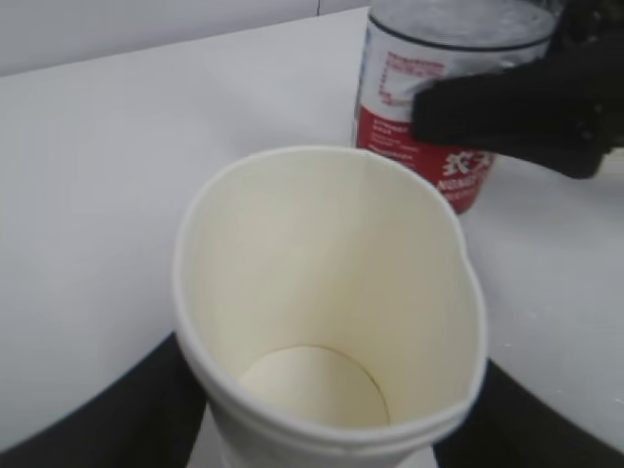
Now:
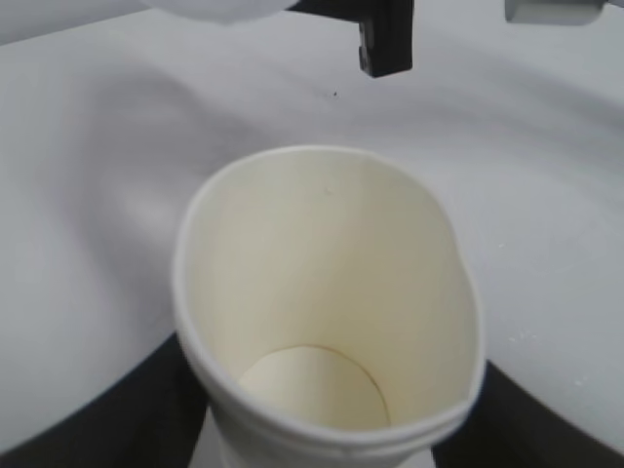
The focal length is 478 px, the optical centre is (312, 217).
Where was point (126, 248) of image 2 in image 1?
hidden
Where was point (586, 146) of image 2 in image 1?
out of view
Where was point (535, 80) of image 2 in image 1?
out of view
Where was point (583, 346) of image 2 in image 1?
out of view
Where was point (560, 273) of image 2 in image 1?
out of view
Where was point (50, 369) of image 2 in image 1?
hidden
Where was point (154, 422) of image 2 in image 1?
on the gripper
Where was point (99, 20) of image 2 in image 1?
[210, 34]
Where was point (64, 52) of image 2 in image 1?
[178, 62]
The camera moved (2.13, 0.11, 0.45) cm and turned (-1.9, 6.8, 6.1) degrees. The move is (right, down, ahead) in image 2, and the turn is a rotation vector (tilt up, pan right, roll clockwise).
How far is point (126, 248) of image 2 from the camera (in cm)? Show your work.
Match in image 1: hidden, so can't triangulate
Depth ≈ 23.3 cm
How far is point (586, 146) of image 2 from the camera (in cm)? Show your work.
Match in image 1: out of view, so can't triangulate
Depth ≈ 33.7 cm
